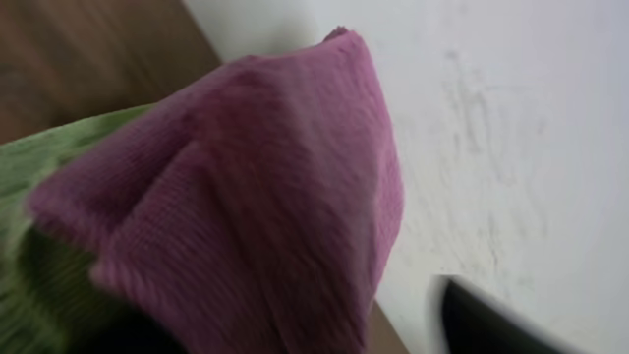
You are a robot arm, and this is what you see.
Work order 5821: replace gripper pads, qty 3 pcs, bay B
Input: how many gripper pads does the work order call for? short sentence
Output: The work order calls for 3 pcs.
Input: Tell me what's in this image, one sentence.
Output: A blurry, tilted close-up of a bunched purple cloth with green fabric beside it, a white surface behind, a brown area in the upper left corner and dark shapes along the bottom edge.
Input: Calculate the distance from the white wall at pixel (511, 118) to the surface at (373, 313). (Unit: inches) A rough figure will do. Use a full sentence.
Output: The 3D distance between the white wall at pixel (511, 118) and the surface at (373, 313) comes to 12 inches.
Input: The surface at (540, 288) and the surface at (505, 202): distance (inches)? A rough figure will do. Use a full sentence.
Output: The surface at (540, 288) and the surface at (505, 202) are 5 inches apart.
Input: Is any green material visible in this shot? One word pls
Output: Yes
